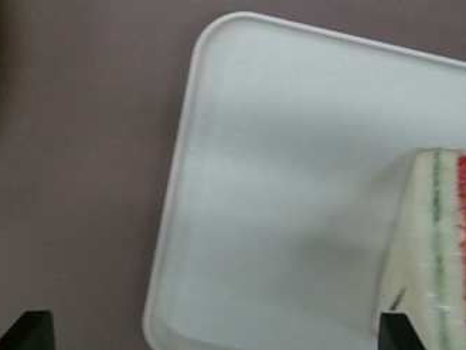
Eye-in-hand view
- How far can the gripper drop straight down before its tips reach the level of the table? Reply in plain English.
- To bring its tips level with the table, the hand must descend 22 centimeters.
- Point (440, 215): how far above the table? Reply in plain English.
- Point (440, 215) is 4 centimeters above the table.
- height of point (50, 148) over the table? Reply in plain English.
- Relative to the table, the height of point (50, 148) is 0 centimeters.
